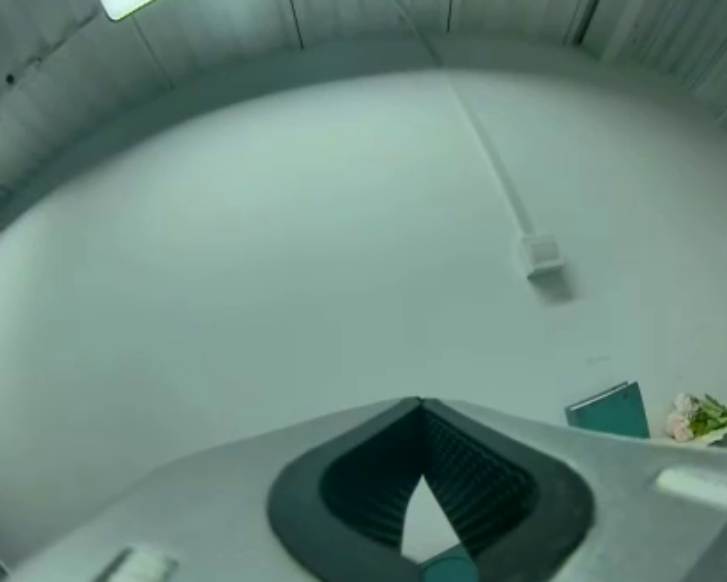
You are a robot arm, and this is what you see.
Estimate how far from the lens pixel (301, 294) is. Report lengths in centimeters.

58.8

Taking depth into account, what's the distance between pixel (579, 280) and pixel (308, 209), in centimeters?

68.0

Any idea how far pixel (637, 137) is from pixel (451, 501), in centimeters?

130.0

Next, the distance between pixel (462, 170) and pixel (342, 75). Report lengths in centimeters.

65.0

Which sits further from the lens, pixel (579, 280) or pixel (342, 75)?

pixel (342, 75)

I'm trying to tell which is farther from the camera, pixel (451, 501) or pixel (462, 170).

pixel (462, 170)

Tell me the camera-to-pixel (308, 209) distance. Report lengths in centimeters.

65.5

